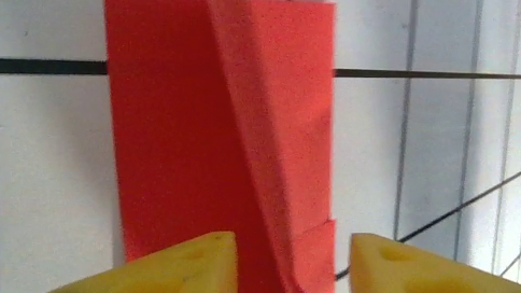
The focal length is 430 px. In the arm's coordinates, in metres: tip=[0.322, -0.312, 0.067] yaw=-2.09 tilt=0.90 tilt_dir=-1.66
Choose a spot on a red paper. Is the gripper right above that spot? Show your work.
Red paper: at (210, 161)
Going straight down, the gripper lands at: (155, 194)
Offset right in the image ~ 0.020 m
Offset up in the image ~ 0.007 m
Image right, in the arm's axes = (cos(yaw), sin(yaw)) = (cos(-2.09), sin(-2.09)) = (-0.496, -0.868)
Image up, in the arm's axes = (-sin(yaw), cos(yaw)) = (0.868, -0.496)
Move = offset right * image right + offset up * image up = 0.020 * (-0.496, -0.868) + 0.007 * (0.868, -0.496) = (-0.004, -0.021) m
Goal = tip + move = (0.322, -0.312) + (-0.004, -0.021) = (0.318, -0.333) m
Distance to move = sqrt((-0.004)**2 + (-0.021)**2) = 0.021 m
Lined up (within 0.02 m)? 0.021 >= 0.02, so no
